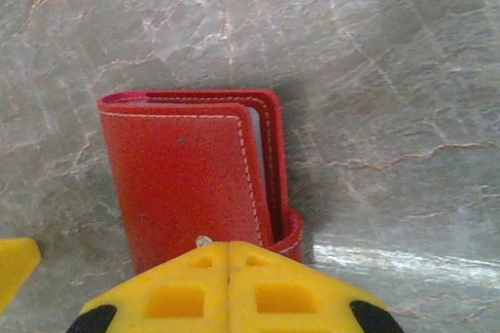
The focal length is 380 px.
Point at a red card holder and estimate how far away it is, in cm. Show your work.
Location: (197, 157)
Opposite edges: (195, 91), (205, 236)
Apparent size = √((205 - 195)² + (236 - 91)²) = 145 px
Physical size ≈ 5.2 cm
Depth = focal length × physical size / apparent size = 380 × 5.2 / 145 = 13.6 cm
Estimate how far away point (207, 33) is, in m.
0.139
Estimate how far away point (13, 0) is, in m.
0.179
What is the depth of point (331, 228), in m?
0.136
